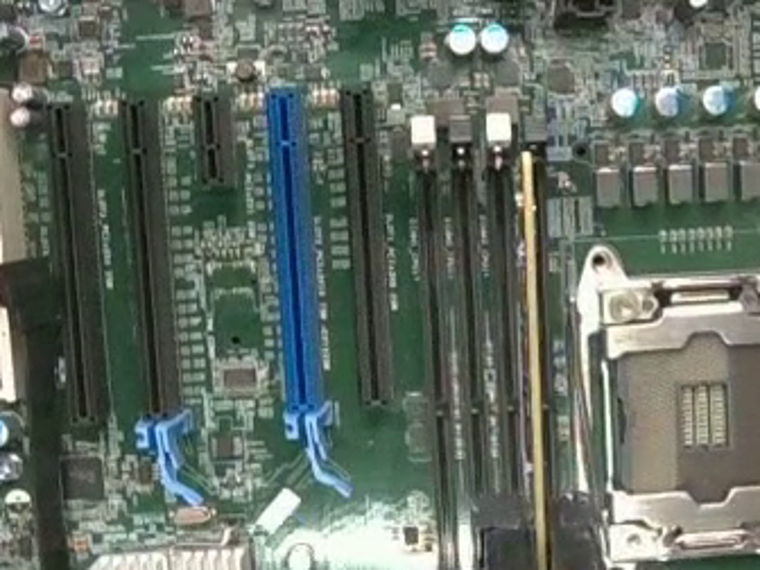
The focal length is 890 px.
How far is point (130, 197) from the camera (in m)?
0.253
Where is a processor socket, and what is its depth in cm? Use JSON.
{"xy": [709, 383], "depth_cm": 26.3}
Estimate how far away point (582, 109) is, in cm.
26.0
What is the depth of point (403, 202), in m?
0.259
